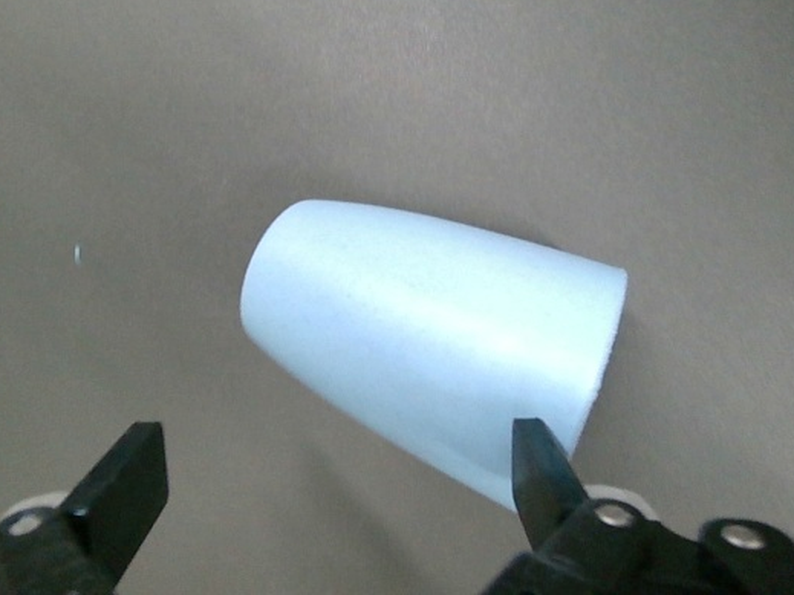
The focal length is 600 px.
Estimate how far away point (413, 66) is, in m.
0.230
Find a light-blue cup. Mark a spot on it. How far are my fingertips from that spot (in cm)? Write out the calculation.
Where the fingertips would meet: at (340, 458), depth ≈ 16.4 cm
Light-blue cup: at (442, 331), depth ≈ 16.3 cm
Forward = object depth - fingertip depth = 16.3 - 16.4 = -0.1 cm
Right of the fingertips ≈ 2.8 cm
Down from the fingertips ≈ -3.6 cm
Total distance = sqrt(forward^2 + right^2 + down^2) = sqrt((-0.1)^2 + 2.8^2 + (-3.6)^2) = 4.6 cm
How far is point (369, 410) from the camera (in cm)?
17.6
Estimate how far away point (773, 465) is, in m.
0.198
